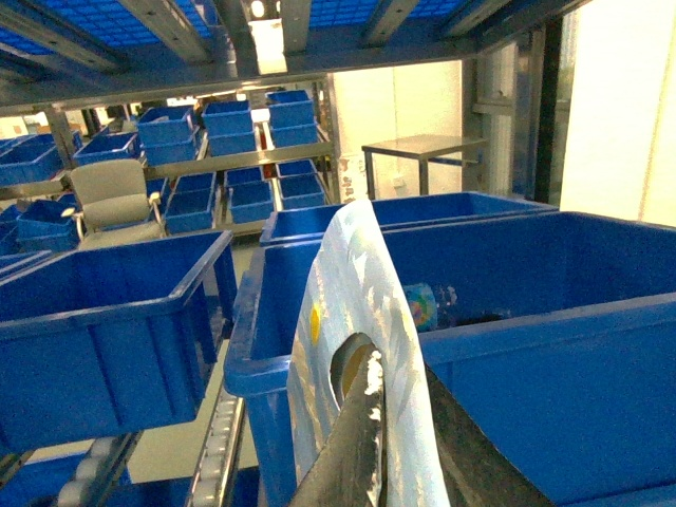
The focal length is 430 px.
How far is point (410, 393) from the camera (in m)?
0.078
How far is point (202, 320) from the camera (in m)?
0.598
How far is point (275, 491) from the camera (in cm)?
28.0
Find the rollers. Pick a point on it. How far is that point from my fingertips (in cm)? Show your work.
Where the fingertips would meet: at (386, 356), depth ≈ 10.0 cm
Rollers: at (216, 455), depth ≈ 48.0 cm
Forward = object depth − fingertip depth = 48.0 − 10.0 = 38.0 cm
Right of the fingertips ≈ -16.2 cm
Down from the fingertips ≈ 20.1 cm
Straight-line distance = √(forward² + right² + down²) = √(38.0² + (-16.2)² + 20.1²) = 45.9 cm
